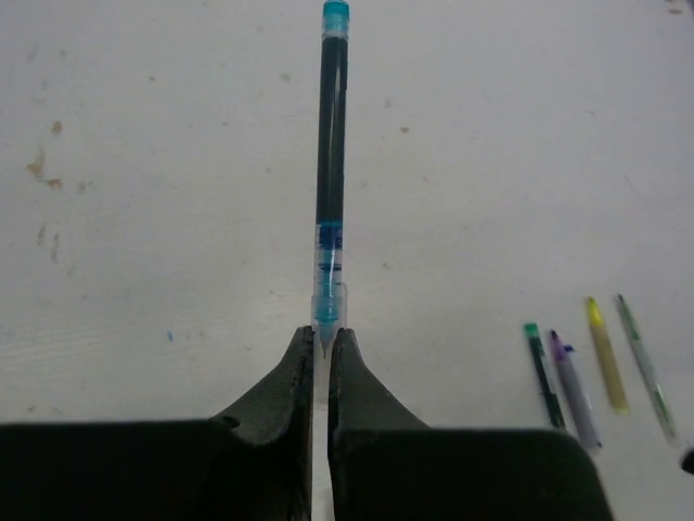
(1) Estimate depth: the spot at column 394, row 404. I need it in millimetres.
Solution: 85
(2) Estimate depth: the spot at column 552, row 137. I need it in millimetres.
Solution: 430
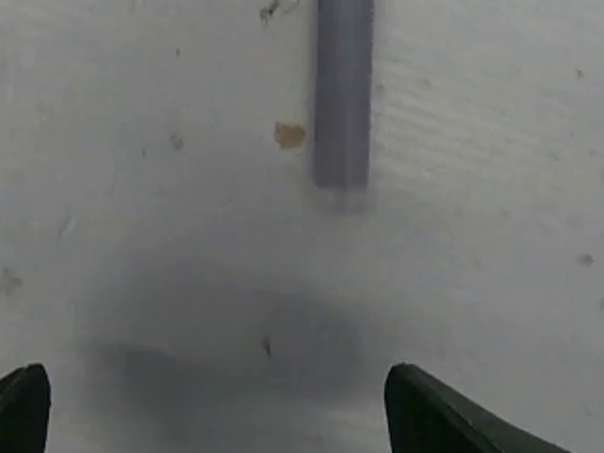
(3) Estimate depth: the spot at column 561, row 387. I need it in millimetres.
Solution: 176
(4) Estimate depth: the spot at column 14, row 290. I need it in millimetres.
Solution: 159
